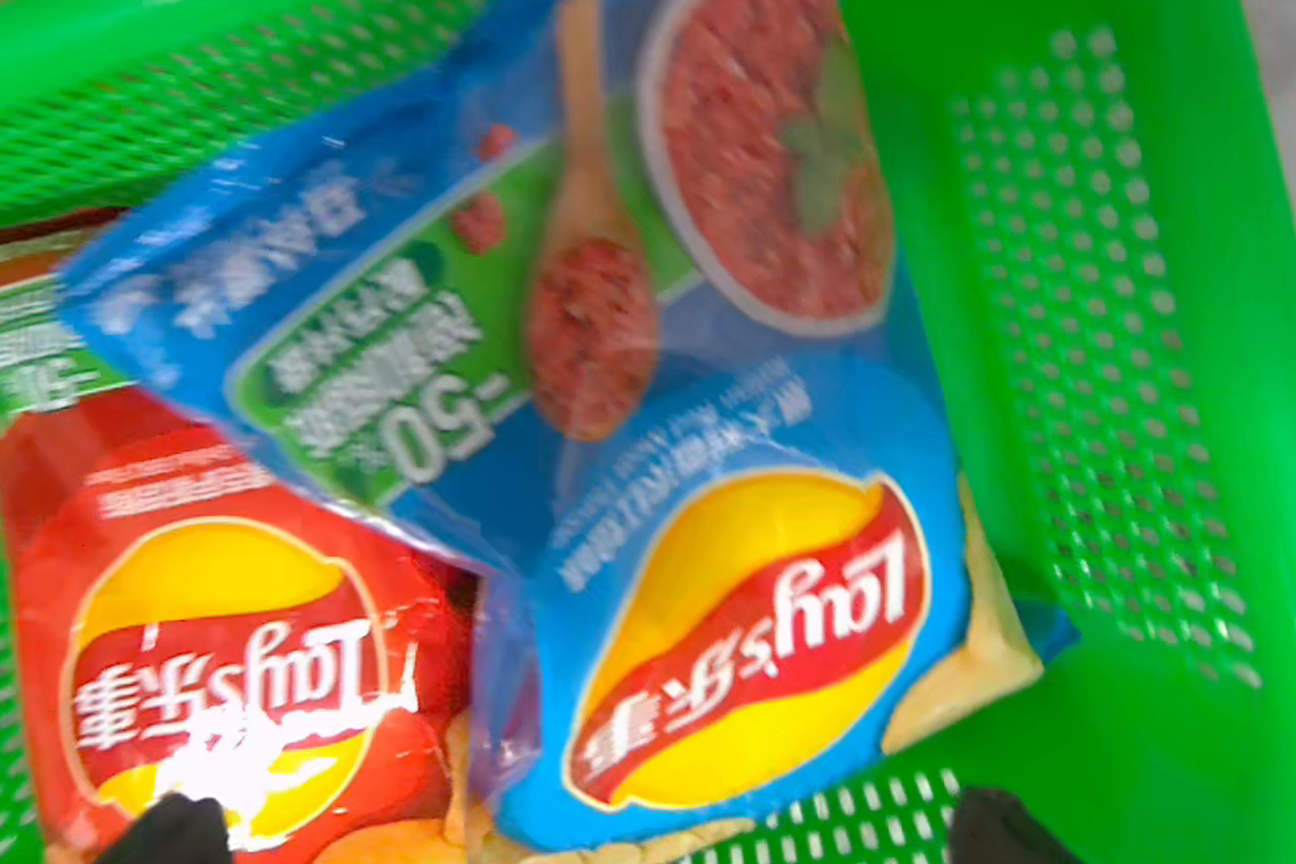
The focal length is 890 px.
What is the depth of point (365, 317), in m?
0.15
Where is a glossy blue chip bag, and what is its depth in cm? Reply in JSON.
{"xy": [531, 298], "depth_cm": 14.8}
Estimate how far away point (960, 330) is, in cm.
25.3
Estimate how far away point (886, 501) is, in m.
0.17
